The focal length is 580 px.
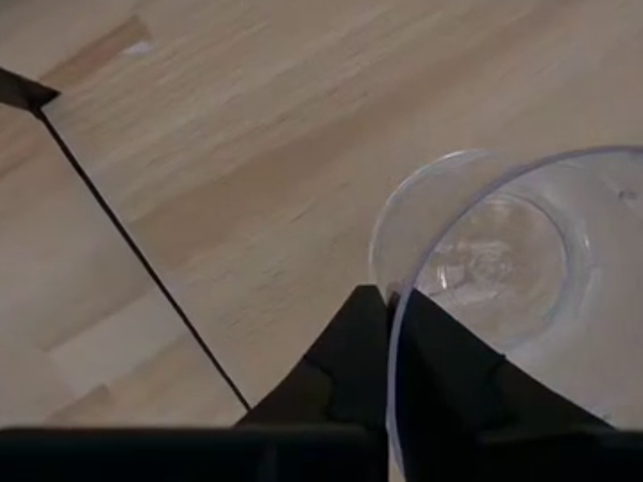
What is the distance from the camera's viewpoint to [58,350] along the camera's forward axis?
22.8cm

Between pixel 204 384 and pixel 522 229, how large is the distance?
13.6cm

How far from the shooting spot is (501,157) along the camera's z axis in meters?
0.178

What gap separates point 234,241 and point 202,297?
20 mm

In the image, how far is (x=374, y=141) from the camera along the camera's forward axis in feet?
0.580

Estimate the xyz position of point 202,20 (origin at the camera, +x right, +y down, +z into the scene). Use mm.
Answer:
(-35, -66, 171)

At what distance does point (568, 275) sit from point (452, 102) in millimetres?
63

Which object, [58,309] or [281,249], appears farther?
[58,309]

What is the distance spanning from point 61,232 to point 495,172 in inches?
6.31

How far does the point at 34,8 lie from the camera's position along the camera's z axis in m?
0.200

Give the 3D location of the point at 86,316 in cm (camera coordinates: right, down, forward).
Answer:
(-9.1, 2.9, 22.6)

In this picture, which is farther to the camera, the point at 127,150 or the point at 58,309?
the point at 58,309

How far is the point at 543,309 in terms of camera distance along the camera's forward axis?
0.175 m

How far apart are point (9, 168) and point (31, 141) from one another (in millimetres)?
13

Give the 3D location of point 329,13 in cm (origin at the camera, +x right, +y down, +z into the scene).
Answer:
(0.3, -6.9, 17.2)

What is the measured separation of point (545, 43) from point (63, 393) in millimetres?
216

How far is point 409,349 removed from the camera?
81mm

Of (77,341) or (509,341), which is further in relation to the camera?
(77,341)

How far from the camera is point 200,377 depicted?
23.1 centimetres

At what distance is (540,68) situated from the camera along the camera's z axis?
0.176 metres

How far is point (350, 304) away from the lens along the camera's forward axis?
0.312 ft
